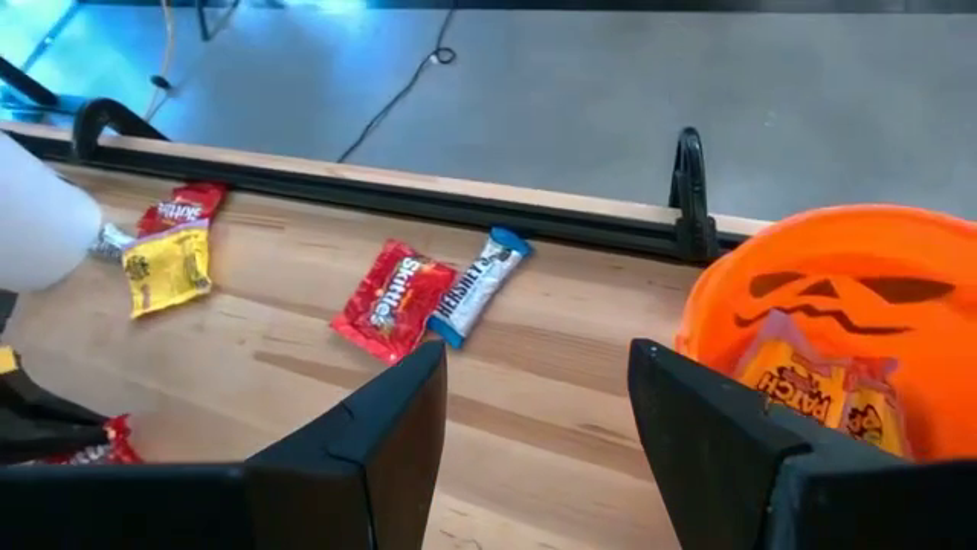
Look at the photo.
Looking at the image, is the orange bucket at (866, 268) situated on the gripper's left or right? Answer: right
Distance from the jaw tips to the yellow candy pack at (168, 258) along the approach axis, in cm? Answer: 31.0
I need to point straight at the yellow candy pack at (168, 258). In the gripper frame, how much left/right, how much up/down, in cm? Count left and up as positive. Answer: [+29.9, -8.1]
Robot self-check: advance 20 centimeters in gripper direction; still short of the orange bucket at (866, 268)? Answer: No
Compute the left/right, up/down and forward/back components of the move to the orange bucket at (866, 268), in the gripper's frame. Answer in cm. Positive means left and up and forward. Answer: [-16.8, -2.5, +12.9]
